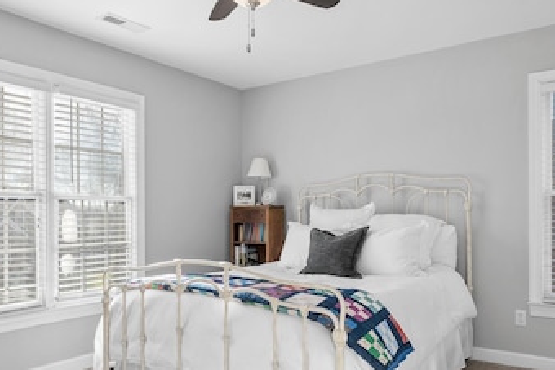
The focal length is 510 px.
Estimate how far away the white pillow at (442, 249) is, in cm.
405.9
